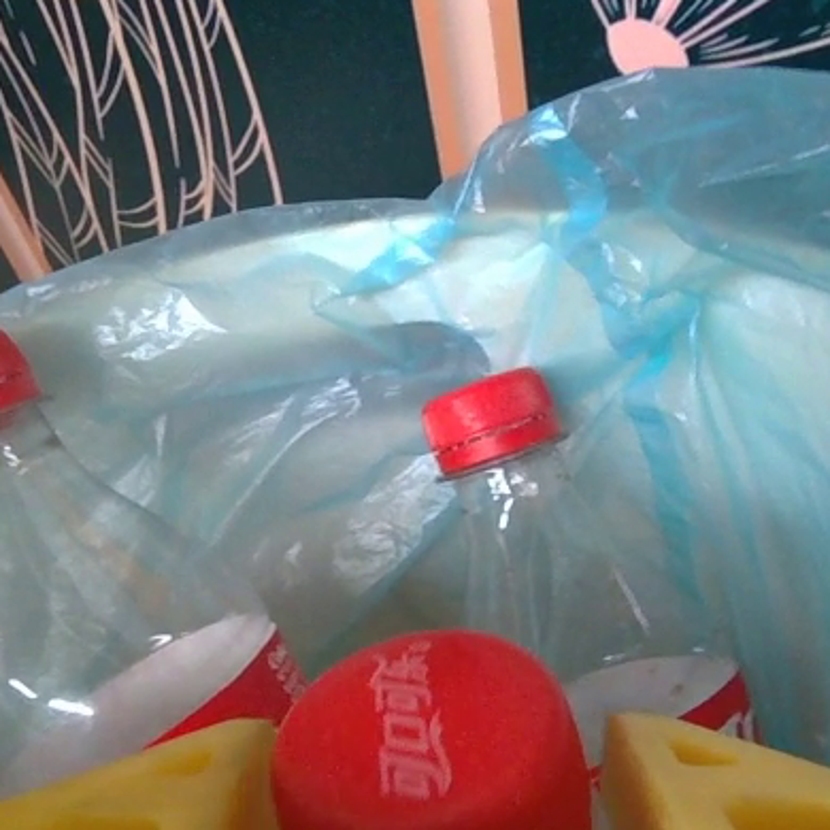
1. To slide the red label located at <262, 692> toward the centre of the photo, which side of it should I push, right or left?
Left.
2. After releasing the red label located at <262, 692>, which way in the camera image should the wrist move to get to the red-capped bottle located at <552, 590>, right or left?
Right.
